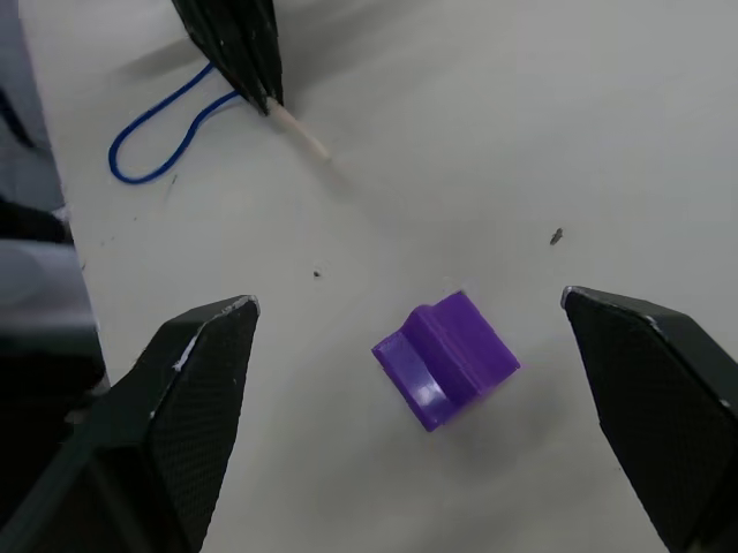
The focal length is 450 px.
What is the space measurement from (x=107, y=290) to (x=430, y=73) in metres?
0.153

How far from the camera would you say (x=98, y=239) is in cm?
17.4

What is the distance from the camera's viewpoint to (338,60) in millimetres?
196

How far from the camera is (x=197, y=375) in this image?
69mm

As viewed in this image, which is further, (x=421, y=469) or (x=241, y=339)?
(x=421, y=469)

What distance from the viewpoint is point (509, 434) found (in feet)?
0.392

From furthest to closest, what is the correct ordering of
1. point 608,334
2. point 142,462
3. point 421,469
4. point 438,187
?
point 438,187 > point 421,469 > point 608,334 > point 142,462

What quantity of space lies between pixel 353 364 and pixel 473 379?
3.6cm

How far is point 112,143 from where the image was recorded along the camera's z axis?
19.6 centimetres

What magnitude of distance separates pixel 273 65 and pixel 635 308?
0.504 feet

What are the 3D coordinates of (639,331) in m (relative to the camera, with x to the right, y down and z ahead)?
(0.045, 0.010, 0.074)

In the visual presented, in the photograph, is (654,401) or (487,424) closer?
(654,401)

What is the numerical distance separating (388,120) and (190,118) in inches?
3.46

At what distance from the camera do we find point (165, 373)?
6.3 cm

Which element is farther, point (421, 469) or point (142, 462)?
point (421, 469)

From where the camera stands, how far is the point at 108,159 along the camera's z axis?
0.192 metres

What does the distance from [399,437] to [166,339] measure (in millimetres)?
75

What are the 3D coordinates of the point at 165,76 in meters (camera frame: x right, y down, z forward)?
(-0.095, -0.092, 0.208)

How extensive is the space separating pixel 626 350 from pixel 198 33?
175 millimetres

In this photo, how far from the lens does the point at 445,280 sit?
14.5cm

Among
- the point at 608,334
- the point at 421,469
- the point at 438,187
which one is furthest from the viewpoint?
the point at 438,187

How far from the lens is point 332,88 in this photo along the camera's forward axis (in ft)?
0.624

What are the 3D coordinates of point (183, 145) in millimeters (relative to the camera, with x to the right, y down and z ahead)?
(-79, -54, 191)
